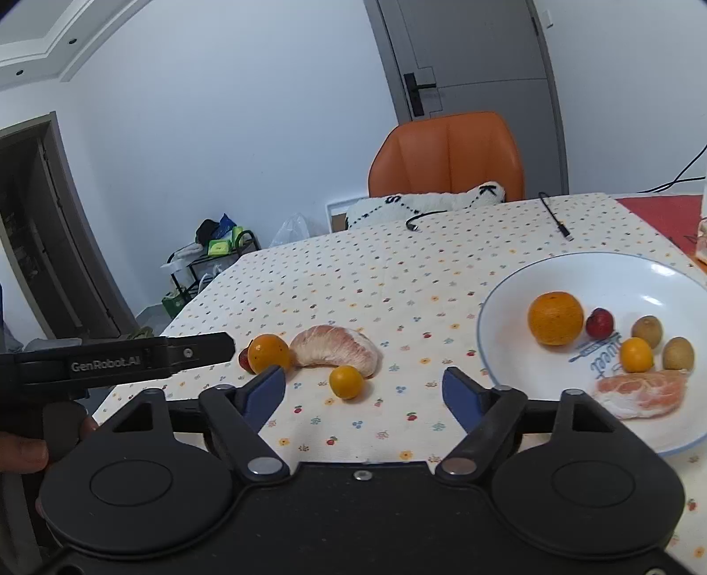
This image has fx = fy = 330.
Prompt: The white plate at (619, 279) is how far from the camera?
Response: 8.6 inches

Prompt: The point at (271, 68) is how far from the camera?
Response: 58.9 inches

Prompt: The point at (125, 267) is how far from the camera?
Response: 91.6 inches

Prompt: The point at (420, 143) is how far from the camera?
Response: 36.5 inches

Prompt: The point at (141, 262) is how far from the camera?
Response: 90.4 inches

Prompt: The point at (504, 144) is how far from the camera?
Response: 29.2 inches

